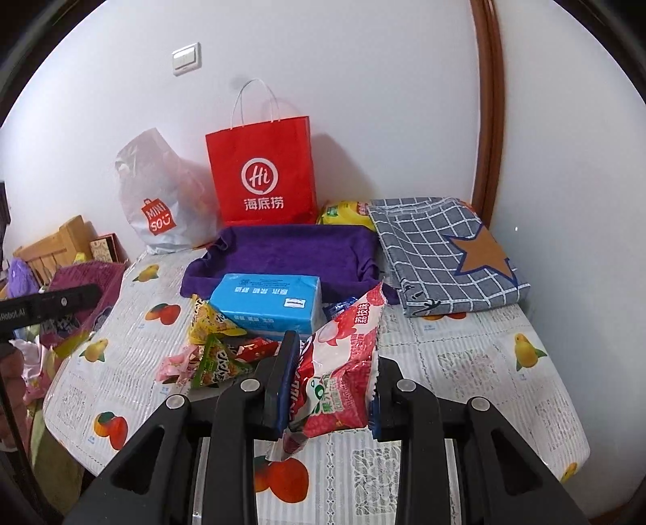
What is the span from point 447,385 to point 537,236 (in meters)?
0.421

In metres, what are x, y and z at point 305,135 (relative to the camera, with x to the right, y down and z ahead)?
(-0.045, -0.274, 0.433)

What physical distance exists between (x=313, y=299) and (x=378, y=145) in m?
0.454

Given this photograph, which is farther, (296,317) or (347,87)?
(347,87)

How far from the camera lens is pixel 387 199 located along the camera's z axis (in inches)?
22.86

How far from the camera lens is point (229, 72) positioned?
433mm

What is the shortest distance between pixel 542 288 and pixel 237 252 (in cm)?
69.7

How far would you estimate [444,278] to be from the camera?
15.46 inches

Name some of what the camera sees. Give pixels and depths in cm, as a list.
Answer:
- white plastic Miniso bag [162,202]: 46.7 cm
- folded purple towel [291,255]: 51.2 cm
- light blue tissue pack [269,301]: 31.8 cm
- brown star [481,254]: 42.8 cm
- red-and-white lychee-print snack packet [343,364]: 8.3 cm

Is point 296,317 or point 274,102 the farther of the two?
point 274,102

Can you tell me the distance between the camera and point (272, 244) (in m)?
0.549

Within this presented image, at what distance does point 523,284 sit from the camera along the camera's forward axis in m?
0.351

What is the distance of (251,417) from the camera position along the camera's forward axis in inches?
2.62

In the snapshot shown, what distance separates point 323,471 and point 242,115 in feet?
2.332

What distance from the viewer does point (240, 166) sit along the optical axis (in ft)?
1.571

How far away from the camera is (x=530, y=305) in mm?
441

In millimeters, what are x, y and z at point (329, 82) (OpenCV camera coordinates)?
(3, -462, 466)

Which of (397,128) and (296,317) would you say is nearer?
(296,317)
